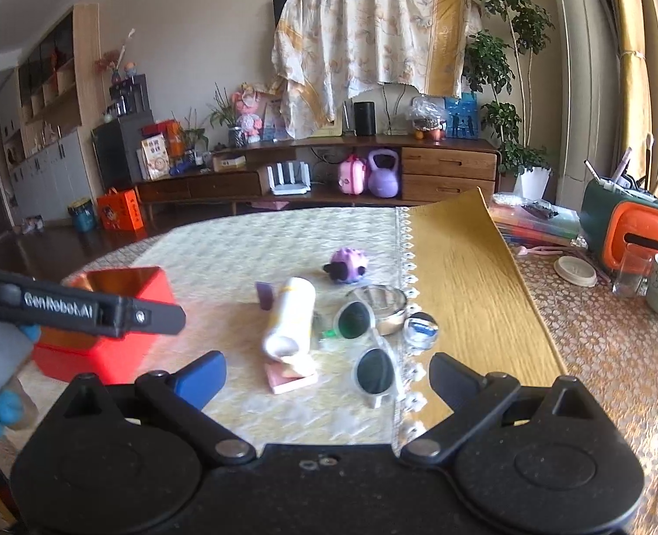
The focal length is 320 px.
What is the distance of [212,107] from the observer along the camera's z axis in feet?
6.76

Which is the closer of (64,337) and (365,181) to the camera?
(64,337)

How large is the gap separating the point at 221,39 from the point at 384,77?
3.936ft

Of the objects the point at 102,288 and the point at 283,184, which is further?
the point at 283,184

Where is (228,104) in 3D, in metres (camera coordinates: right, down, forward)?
(-0.707, -1.155, 2.008)

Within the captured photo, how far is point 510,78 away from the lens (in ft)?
4.28

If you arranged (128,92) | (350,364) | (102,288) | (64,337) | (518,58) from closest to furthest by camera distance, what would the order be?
(350,364) < (64,337) < (102,288) < (518,58) < (128,92)

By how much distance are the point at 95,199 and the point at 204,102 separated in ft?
4.73

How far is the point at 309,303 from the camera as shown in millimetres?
364

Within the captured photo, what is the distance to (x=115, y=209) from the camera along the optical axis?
218.0 centimetres

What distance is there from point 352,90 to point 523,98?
951mm

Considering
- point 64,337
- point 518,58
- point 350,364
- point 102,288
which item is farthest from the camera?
point 518,58

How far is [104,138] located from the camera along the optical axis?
2.06m

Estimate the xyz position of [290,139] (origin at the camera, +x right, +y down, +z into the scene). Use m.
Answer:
(-0.241, -0.818, 1.947)

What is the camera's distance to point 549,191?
149.9 cm

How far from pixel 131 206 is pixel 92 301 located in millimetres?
2534

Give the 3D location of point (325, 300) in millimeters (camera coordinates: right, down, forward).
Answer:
(-4, 43, 425)

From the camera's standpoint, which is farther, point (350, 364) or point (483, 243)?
point (483, 243)

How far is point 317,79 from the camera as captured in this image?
5.559ft

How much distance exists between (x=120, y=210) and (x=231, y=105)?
1.19m

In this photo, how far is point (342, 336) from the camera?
32.5 cm

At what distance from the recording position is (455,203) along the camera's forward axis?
623mm

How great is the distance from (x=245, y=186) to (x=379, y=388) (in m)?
1.87
